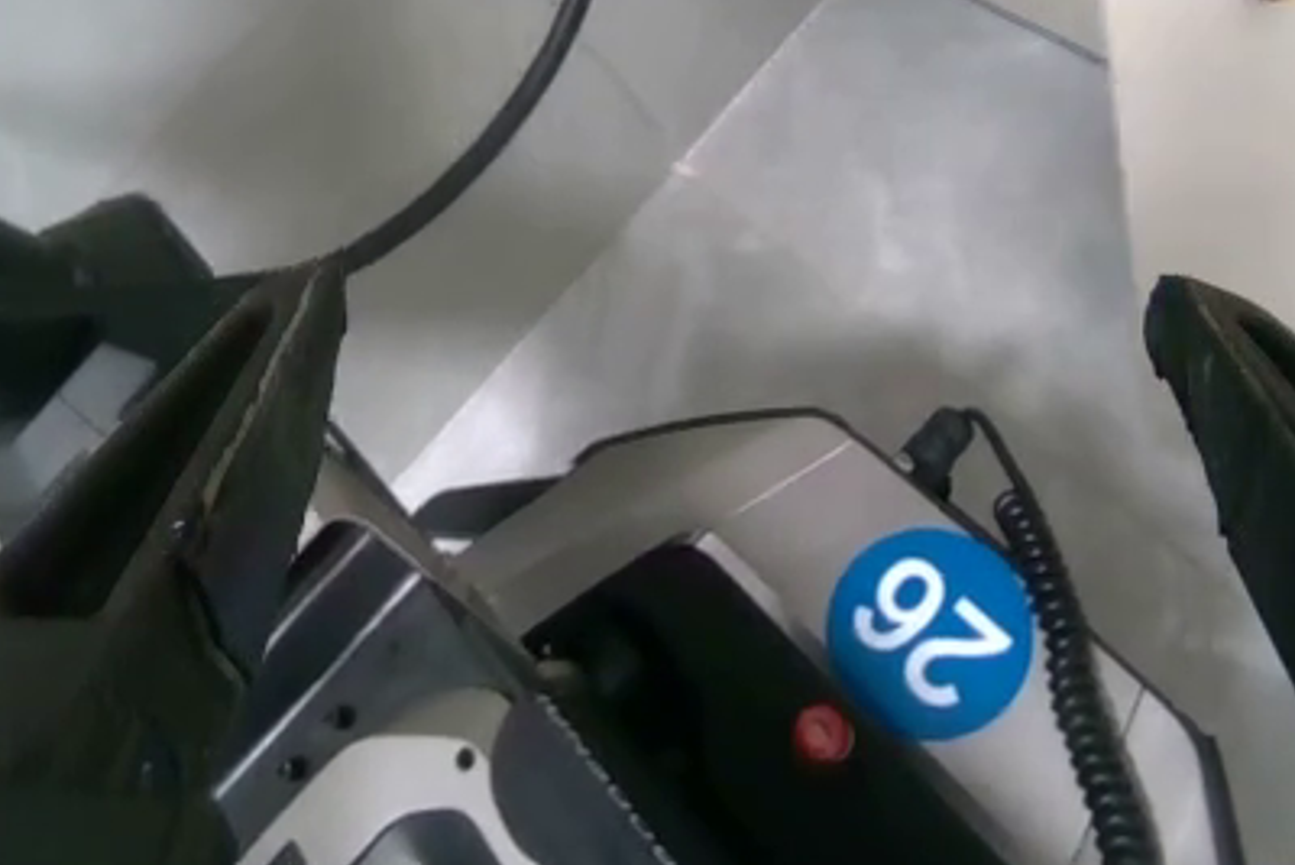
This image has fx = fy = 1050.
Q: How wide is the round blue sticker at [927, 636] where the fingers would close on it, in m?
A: approximately 0.096 m
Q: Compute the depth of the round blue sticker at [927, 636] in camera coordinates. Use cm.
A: approximately 49.7 cm
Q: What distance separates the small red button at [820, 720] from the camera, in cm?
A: approximately 50.2 cm
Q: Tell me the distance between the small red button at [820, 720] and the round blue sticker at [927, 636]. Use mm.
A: approximately 66 mm
